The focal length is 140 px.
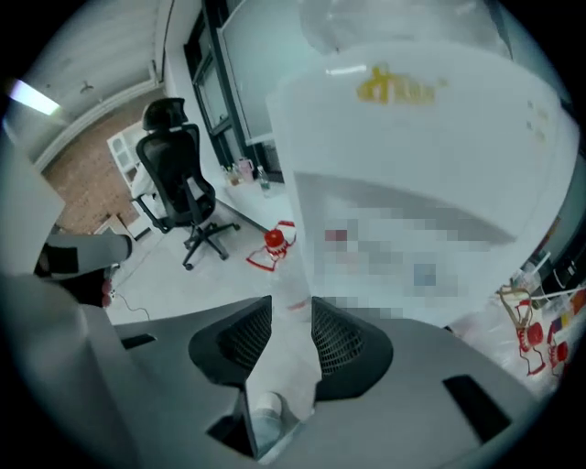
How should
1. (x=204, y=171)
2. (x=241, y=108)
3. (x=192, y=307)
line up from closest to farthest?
(x=192, y=307), (x=241, y=108), (x=204, y=171)

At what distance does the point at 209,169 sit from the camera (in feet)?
5.972

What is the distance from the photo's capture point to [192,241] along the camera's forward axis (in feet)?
4.184

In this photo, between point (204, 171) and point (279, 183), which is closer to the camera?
point (279, 183)

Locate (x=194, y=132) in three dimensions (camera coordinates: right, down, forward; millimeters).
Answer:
(-716, -717, 751)

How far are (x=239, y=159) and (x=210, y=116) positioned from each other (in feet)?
3.756

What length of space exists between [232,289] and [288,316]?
498mm

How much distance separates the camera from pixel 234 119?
40.65 inches

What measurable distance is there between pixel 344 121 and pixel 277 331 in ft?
2.748

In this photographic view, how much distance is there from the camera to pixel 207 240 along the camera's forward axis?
1173mm

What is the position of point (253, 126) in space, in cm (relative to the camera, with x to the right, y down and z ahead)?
(-36.2, -95.1, 106.4)

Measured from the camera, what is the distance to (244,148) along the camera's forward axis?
122.3 centimetres

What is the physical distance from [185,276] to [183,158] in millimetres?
995

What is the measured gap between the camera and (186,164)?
2.561 feet

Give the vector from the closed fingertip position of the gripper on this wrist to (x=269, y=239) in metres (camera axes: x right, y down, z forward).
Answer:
(-0.066, -0.025, 0.323)

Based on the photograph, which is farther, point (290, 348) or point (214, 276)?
point (214, 276)

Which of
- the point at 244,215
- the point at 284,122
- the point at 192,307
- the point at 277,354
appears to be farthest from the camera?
the point at 244,215

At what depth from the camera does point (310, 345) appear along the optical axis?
0.554 metres

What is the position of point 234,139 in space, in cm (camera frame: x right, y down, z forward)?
(-75.2, -118.2, 152.6)

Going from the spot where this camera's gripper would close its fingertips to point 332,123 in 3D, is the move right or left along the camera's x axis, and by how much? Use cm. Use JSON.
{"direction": "right", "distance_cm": 4.2}

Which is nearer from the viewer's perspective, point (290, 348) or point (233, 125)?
point (290, 348)

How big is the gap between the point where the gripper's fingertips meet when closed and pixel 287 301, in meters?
0.437

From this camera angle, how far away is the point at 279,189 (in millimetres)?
1074

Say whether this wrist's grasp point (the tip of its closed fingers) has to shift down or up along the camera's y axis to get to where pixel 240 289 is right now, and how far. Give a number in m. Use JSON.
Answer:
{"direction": "down", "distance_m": 0.352}

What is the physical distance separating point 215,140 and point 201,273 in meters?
1.859

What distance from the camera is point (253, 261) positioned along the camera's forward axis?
1.326ft

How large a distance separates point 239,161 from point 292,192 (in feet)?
4.086
